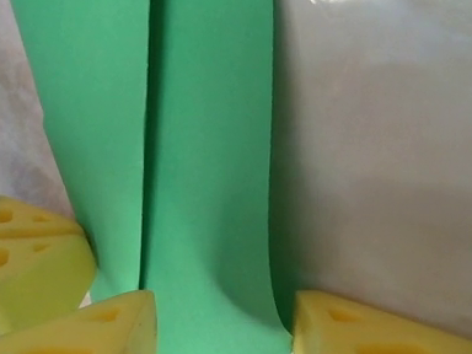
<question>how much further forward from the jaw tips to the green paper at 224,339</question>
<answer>approx. 0.011 m</answer>
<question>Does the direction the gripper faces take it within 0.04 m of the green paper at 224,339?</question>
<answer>yep</answer>
